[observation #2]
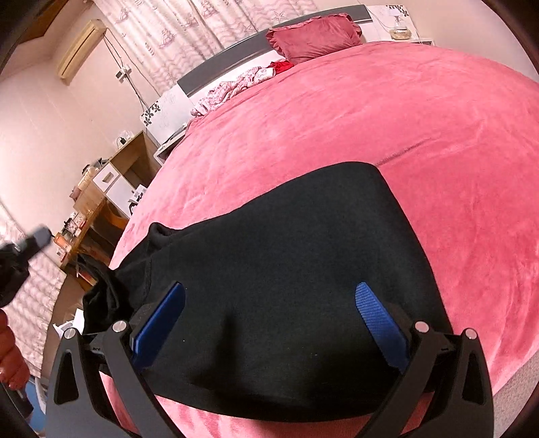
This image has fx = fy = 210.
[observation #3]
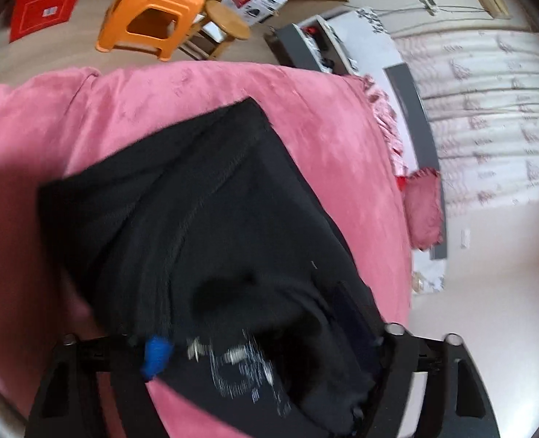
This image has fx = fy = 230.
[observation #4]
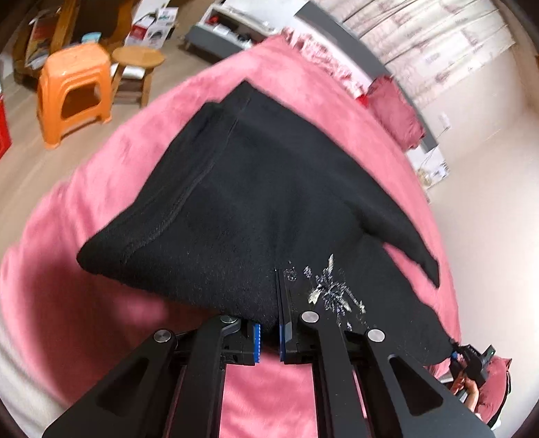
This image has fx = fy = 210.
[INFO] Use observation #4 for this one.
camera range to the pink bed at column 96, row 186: 13 centimeters
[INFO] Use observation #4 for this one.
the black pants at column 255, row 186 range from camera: 19 centimeters
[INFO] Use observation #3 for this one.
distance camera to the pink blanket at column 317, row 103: 38 centimeters
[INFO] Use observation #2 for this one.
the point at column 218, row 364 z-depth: 12 centimeters
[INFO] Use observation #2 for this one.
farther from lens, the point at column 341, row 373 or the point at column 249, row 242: The point at column 249, row 242
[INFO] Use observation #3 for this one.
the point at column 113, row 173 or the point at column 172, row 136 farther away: The point at column 172, row 136
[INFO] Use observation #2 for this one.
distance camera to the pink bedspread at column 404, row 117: 22 centimeters
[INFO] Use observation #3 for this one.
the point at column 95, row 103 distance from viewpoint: 10 centimeters
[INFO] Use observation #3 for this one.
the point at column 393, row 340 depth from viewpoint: 7 centimeters
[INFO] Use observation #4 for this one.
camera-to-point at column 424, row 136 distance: 157 centimeters
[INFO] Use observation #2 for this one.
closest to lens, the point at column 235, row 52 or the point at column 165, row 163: The point at column 165, row 163
